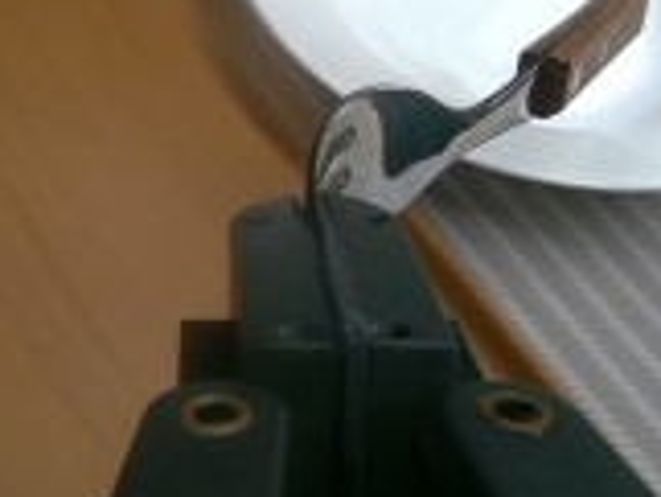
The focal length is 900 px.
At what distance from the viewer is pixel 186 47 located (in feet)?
0.97

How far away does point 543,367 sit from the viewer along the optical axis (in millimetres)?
243

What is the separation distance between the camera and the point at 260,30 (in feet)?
1.01

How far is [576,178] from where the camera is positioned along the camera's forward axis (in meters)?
0.25

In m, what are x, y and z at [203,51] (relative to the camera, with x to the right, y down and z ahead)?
(-0.044, -0.067, 0.298)

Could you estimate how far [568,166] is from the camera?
256mm

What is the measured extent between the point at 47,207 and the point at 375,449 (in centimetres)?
19.2

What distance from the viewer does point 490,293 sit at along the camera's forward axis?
267 millimetres

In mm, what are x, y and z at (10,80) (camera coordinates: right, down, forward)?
(-102, -54, 274)

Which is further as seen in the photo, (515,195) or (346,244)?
(515,195)

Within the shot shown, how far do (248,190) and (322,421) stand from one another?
0.627 ft

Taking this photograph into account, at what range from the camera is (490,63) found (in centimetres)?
31.7

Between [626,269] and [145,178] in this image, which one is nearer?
[145,178]

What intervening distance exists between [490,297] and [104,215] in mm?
111

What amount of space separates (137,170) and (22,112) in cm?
4.2

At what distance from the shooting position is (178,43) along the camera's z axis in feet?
0.97

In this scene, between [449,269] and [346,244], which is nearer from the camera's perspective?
[346,244]

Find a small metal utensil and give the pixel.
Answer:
(416, 133)
